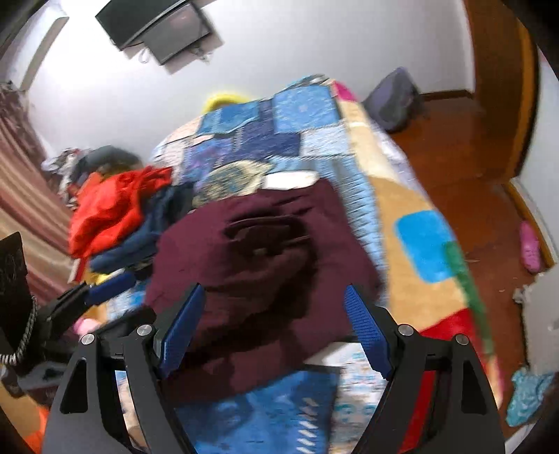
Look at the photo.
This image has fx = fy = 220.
* **depth gap pixel (217, 295) vs pixel (169, 328):** 4 inches
* **measured distance pixel (334, 292) to pixel (198, 294):** 5 inches
* **camera range to pixel (393, 140):** 42 inches
* **viewer distance to pixel (198, 294):** 4 inches
* **sensor-to-pixel (348, 196) distance:** 11 inches
* **nearer item, pixel (334, 292) vs pixel (142, 336):** pixel (142, 336)
